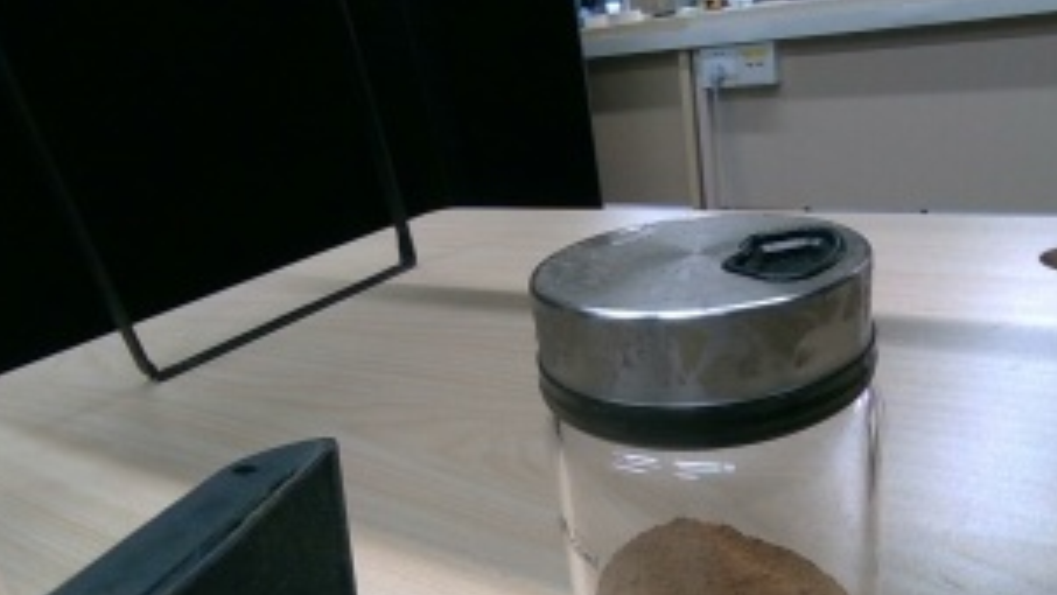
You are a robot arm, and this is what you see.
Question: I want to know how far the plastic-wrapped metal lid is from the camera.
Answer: 10.2 cm

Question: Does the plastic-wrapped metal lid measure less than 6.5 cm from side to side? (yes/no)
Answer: yes

